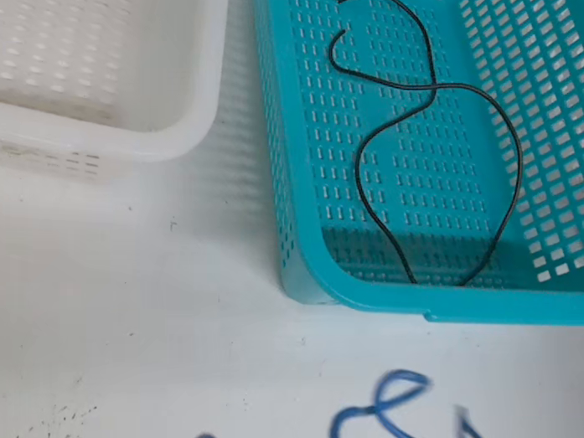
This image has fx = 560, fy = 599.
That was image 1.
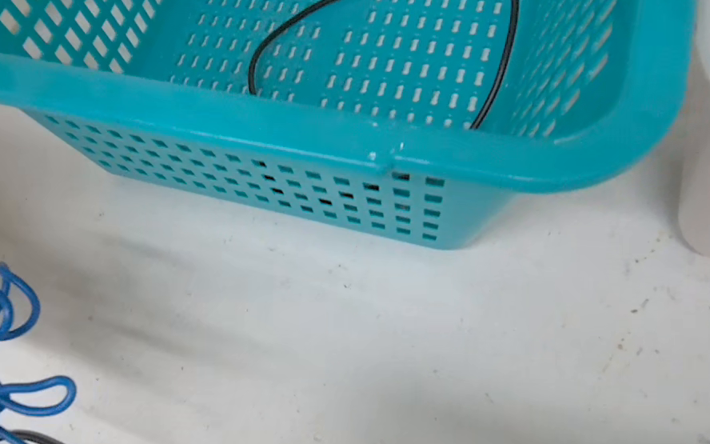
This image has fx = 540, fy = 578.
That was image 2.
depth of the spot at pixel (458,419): 21.3 cm
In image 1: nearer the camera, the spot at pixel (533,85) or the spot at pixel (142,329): the spot at pixel (142,329)
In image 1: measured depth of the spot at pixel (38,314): 29.5 cm
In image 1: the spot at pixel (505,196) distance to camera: 46.2 cm
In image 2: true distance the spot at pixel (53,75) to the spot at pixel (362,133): 10.2 cm
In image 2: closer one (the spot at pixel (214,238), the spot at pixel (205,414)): the spot at pixel (205,414)
